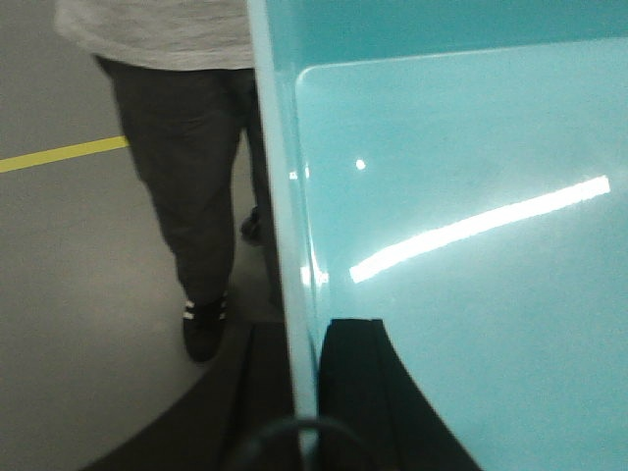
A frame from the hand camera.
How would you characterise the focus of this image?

The image is somewhat soft and blurred overall.

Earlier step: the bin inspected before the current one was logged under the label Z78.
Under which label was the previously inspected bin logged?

The previously inspected bin was logged under the label Z78.

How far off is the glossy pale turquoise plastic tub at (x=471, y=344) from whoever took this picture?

Maybe 18.8 cm.

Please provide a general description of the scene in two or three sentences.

A glossy turquoise surface with a raised rim fills the right side of the view, and dark, blurred shapes that appear to belong to the gripper are at the bottom. On the left, a person in dark trousers and dark shoes stands on a grey floor marked with a yellow line.

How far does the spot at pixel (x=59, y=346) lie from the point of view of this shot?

Close to 123.3 cm.

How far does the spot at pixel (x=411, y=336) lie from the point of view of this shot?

Looks like 18.7 cm.

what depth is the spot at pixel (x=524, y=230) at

I'd say 20.0 cm.

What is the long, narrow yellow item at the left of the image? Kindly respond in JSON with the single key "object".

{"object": "yellow line on the floor"}

